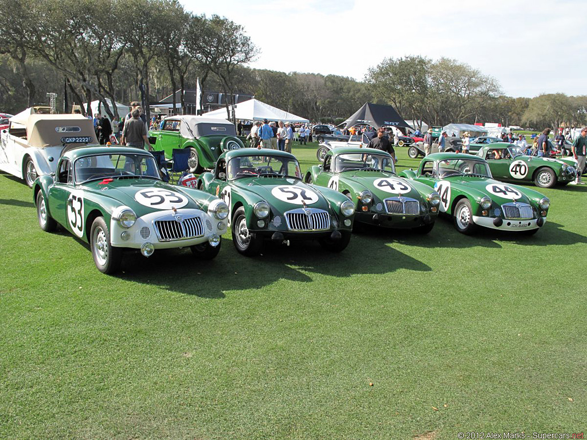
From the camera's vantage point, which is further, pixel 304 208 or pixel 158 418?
pixel 304 208

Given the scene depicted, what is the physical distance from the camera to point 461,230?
9.28m

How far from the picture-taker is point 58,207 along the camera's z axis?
6996 millimetres

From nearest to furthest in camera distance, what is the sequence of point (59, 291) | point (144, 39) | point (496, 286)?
1. point (59, 291)
2. point (496, 286)
3. point (144, 39)

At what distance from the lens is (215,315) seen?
487 centimetres

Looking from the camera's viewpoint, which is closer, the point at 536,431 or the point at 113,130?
the point at 536,431

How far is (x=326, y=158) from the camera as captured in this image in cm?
1030

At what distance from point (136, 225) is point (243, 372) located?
2589 mm

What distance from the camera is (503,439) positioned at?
10.5 feet

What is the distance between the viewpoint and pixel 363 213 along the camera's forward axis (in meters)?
8.38

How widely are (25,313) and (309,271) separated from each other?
11.2ft

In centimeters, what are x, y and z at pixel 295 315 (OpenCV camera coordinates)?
(2, 102, 499)

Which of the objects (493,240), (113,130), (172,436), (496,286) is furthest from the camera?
(113,130)

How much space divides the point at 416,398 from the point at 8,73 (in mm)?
71257

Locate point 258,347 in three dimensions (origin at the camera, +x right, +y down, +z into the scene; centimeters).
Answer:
(-32, 116, 427)

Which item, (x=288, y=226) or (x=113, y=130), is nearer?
(x=288, y=226)

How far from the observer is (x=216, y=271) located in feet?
20.4

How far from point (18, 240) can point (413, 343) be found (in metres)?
5.96

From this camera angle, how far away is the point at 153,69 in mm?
48406

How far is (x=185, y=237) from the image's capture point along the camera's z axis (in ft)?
19.1

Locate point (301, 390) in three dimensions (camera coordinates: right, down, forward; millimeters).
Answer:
(60, 1323, 3629)

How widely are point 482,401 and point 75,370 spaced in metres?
3.19

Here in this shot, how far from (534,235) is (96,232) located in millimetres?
8119
